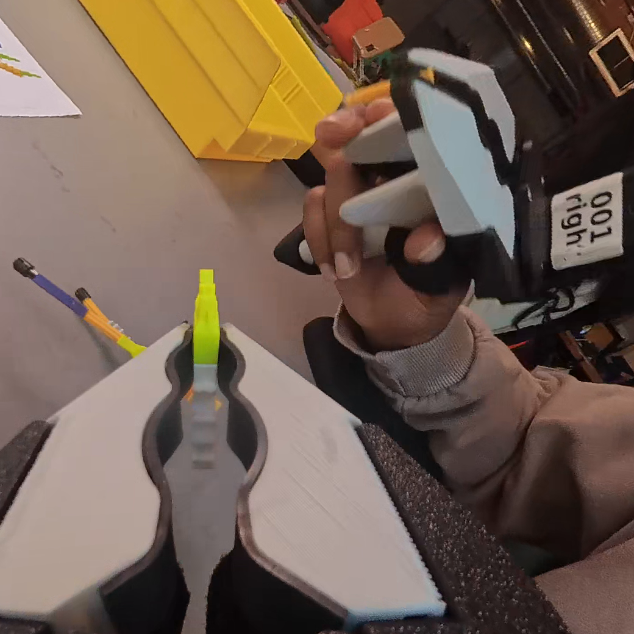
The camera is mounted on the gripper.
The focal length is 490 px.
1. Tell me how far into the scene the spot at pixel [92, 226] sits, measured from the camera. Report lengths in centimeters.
25.9 cm
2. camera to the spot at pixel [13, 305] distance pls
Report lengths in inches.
7.2 in
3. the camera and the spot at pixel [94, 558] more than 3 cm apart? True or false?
true
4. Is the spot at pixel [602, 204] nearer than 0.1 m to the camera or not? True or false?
false
